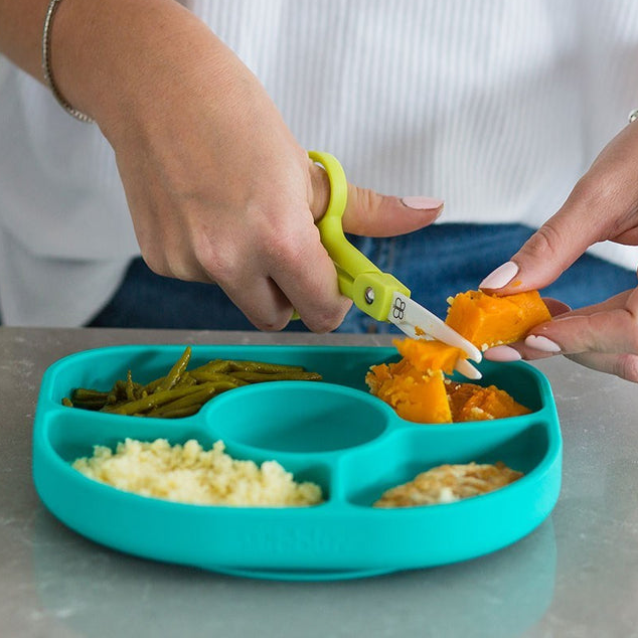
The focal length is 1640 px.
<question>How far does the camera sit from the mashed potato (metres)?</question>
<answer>0.679 m</answer>
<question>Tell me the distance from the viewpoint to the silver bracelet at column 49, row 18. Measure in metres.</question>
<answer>0.828 m</answer>
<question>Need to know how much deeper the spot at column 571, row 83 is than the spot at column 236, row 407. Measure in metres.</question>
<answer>0.187 m</answer>
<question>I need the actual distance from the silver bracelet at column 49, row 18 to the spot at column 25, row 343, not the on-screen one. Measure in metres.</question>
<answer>0.182 m</answer>
